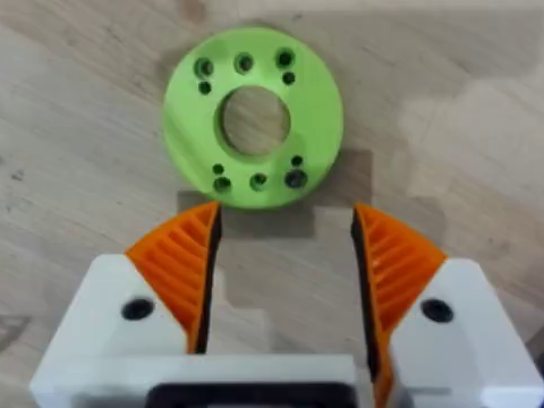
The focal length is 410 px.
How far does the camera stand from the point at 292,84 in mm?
197

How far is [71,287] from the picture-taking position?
0.250 metres

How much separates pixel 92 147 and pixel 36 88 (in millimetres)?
39

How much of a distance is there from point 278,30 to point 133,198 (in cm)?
11.9

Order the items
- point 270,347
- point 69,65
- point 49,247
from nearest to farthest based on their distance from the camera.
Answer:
point 69,65, point 49,247, point 270,347

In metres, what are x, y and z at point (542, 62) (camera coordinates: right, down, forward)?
(0.140, -0.073, 0.212)

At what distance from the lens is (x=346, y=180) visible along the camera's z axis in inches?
9.02

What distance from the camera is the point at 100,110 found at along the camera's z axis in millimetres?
217

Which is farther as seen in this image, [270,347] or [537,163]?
[270,347]

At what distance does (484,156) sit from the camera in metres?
0.226

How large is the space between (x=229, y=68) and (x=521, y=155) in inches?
6.48

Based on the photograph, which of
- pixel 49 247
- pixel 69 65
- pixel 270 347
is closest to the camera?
pixel 69 65

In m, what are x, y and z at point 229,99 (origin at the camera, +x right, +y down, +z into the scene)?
(-0.022, -0.054, 0.212)

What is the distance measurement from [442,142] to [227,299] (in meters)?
0.154

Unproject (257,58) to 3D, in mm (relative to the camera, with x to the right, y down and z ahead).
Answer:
(-7, -68, 192)

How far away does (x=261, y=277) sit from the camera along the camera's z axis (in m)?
0.250

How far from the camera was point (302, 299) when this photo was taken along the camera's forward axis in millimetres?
255

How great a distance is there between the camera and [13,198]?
0.232 metres

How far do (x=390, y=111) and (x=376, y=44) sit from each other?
0.114 ft

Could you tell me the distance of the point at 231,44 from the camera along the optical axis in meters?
0.190

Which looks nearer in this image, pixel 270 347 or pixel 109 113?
pixel 109 113

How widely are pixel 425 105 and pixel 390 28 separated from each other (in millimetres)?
44
